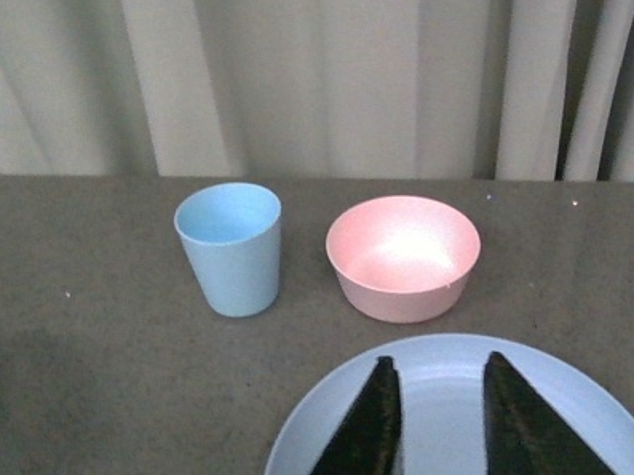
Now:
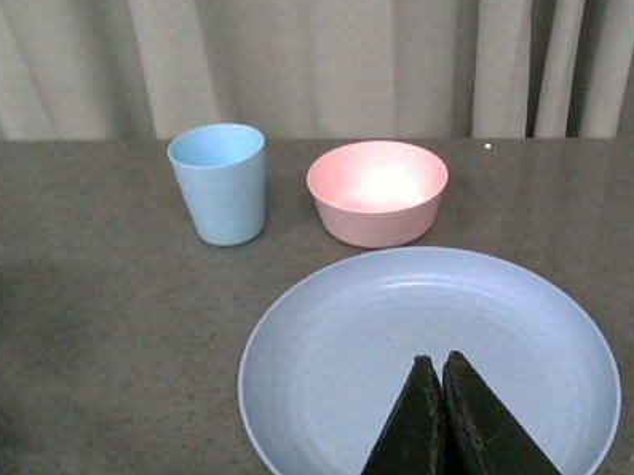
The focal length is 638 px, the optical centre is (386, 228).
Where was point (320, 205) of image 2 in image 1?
[341, 278]
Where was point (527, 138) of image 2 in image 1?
[557, 181]
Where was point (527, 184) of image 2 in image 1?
[560, 240]
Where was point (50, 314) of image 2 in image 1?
[47, 402]
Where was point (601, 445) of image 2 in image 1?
out of view
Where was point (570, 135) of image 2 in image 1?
[603, 176]
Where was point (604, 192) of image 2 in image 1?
out of view
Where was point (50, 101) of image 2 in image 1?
[44, 134]
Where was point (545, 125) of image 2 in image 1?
[576, 167]
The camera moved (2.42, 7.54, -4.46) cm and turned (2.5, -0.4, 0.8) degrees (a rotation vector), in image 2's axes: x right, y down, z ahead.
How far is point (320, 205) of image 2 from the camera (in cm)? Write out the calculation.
In image 1: (341, 278)
Lens distortion: small
Corrected for the turn = (341, 278) rotated by (-2.5, 0.4, -0.8) degrees = (346, 307)
Disparity in y = 307 - 205 = 102 px
Pixels from centre = 307 - 228 = 79 px
Depth = (focal length × move down - pixels from centre × move ahead) / disparity = (638 × 7.54 - 79 × (-4.46)) / 102 = (4810.52 - (-352.34)) / 102 = 5162.86 / 102 = 50.6 cm
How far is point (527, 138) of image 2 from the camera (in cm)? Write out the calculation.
In image 1: (557, 181)
Lens distortion: small
Corrected for the turn = (557, 181) rotated by (-2.5, 0.4, -0.8) degrees = (561, 206)
Disparity in y = 206 - 138 = 68 px
Pixels from centre = 206 - 228 = -22 px
Depth = (focal length × move down - pixels from centre × move ahead) / disparity = (638 × 7.54 - (-22) × (-4.46)) / 68 = (4810.52 - 98.12) / 68 = 4712.4 / 68 = 69.3 cm
